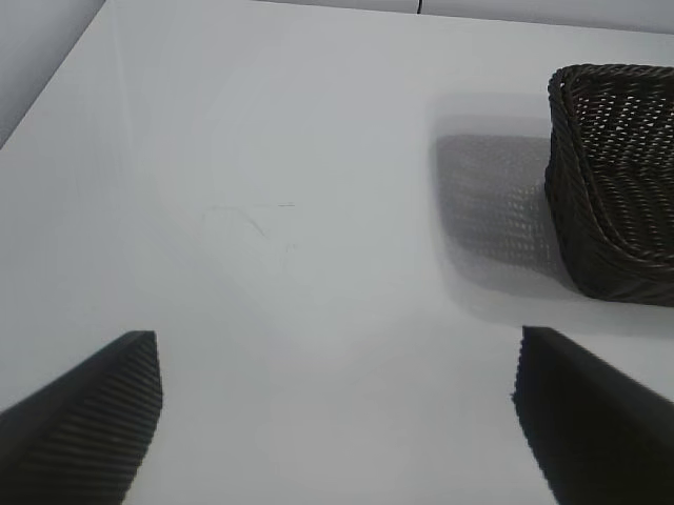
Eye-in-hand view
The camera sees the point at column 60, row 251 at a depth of 406 millimetres.
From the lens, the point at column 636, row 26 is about 671 millimetres away.
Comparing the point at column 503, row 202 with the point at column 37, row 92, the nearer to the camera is the point at column 503, row 202.
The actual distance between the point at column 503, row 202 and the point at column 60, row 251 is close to 357 millimetres.
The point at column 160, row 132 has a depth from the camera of 497 millimetres.
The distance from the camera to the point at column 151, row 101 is 522 millimetres.
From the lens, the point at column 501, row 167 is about 497 millimetres away.
